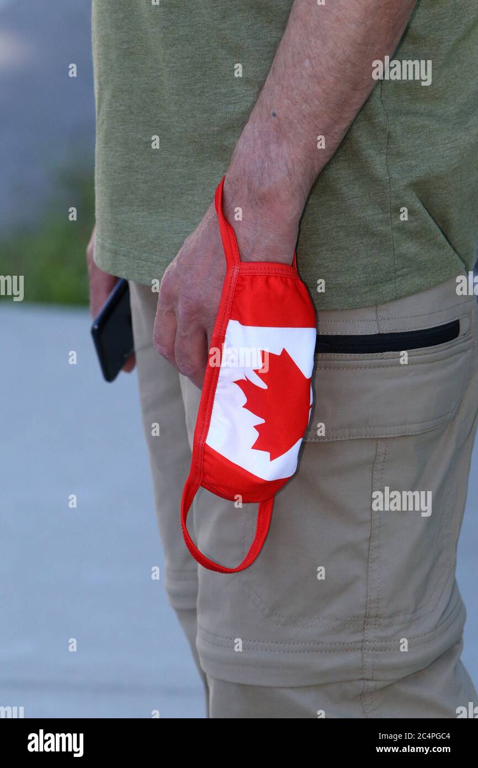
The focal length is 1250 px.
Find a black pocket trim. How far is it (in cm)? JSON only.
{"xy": [386, 340], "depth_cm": 97.2}
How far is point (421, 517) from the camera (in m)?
1.005
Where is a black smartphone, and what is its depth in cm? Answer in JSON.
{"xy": [114, 331], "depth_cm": 133.8}
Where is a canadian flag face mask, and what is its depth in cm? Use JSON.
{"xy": [251, 388], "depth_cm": 92.6}
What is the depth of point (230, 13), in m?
0.939
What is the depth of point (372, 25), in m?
0.859
